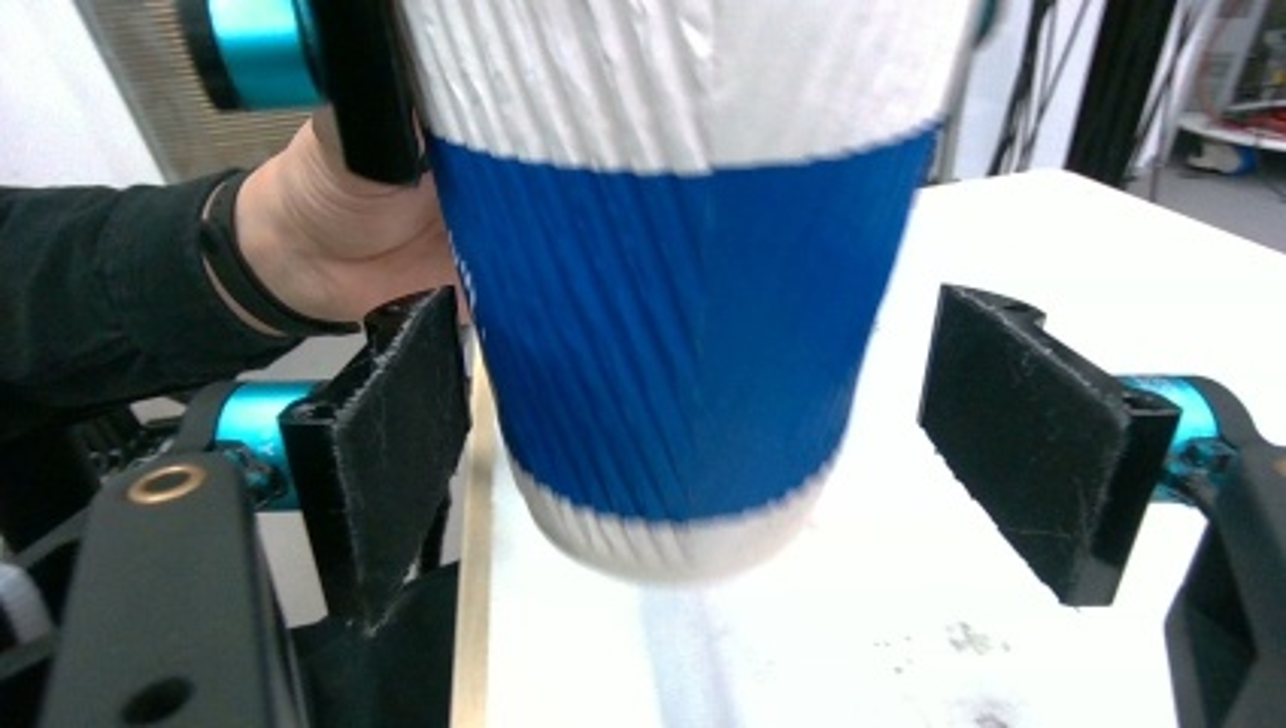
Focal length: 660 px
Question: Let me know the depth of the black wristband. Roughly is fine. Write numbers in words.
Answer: twenty-three centimetres

